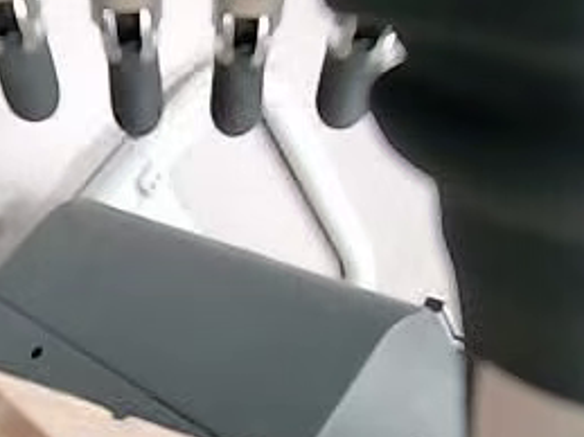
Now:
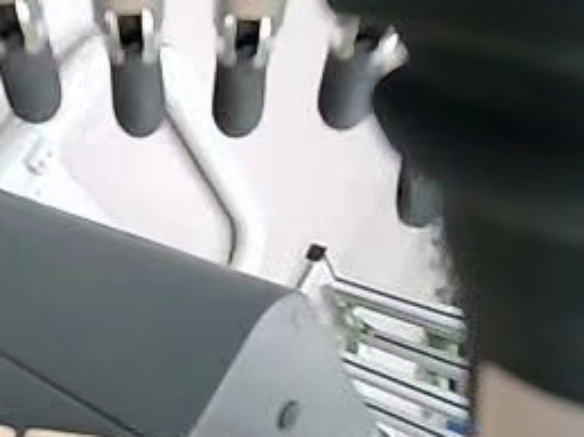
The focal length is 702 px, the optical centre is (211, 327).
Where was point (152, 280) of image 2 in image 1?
[262, 289]
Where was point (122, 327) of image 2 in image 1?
[229, 336]
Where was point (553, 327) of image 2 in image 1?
on the gripper
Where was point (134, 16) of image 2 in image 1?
on the gripper
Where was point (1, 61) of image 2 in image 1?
on the gripper
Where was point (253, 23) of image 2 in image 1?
on the gripper
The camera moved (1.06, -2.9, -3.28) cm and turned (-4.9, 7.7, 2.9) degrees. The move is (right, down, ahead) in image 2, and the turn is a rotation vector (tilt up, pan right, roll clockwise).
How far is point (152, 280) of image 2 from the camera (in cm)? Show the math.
In image 1: (262, 289)
Lens distortion: small
With the camera's turn undone = (262, 289) rotated by (4.9, -7.7, -2.9) degrees = (164, 228)
Shift in y = 228 - 280 = -52 px
Pixels from centre = 228 - 327 = -99 px
Depth = (focal length · move down - pixels from centre · move ahead) / shift = (702 · (-2.9) - (-99) · (-3.28)) / (-52) = (-2035.8 - 324.72) / (-52) = -2360.52 / (-52) = 45.4 cm
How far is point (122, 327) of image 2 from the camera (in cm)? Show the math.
In image 1: (229, 336)
Lens distortion: small
With the camera's turn undone = (229, 336) rotated by (4.9, -7.7, -2.9) degrees = (133, 277)
Shift in y = 277 - 327 = -50 px
Pixels from centre = 277 - 327 = -50 px
Depth = (focal length · move down - pixels from centre · move ahead) / shift = (702 · (-2.9) - (-50) · (-3.28)) / (-50) = (-2035.8 - 164) / (-50) = -2199.8 / (-50) = 44.0 cm
